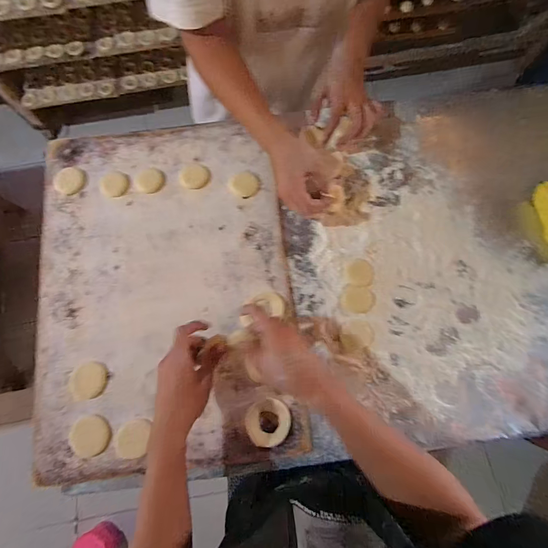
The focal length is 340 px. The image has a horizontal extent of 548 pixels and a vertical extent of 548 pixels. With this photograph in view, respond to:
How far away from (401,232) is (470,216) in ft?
0.431

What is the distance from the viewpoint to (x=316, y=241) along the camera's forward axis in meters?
0.614

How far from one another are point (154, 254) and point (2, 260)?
4.240 ft

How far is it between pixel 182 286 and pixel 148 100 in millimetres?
1571

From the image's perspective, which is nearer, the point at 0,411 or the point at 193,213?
the point at 193,213

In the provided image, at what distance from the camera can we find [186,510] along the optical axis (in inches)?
16.21

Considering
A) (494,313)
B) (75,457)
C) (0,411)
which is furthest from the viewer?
(0,411)

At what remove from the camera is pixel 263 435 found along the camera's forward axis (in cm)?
52.3

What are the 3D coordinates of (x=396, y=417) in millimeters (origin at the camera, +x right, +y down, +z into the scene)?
(191, 225, 530)

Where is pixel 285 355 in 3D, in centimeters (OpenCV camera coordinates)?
(1.5, 10.3, 43.2)

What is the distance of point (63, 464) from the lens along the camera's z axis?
51.6 cm

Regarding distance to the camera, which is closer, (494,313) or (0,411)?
(494,313)

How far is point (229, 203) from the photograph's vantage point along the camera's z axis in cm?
62.2

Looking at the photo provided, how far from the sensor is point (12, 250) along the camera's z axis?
4.933 feet

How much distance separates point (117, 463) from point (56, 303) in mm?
277

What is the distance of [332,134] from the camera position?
622 mm

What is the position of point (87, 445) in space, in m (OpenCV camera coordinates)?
(-0.286, 0.264, 0.520)

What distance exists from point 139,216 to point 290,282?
0.297 meters

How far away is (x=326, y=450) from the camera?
0.518 metres

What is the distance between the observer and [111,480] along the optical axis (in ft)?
1.692

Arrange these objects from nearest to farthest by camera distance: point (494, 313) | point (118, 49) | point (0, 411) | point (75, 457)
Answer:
point (75, 457), point (494, 313), point (118, 49), point (0, 411)

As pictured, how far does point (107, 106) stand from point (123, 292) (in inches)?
64.17

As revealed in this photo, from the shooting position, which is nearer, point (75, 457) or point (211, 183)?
point (75, 457)
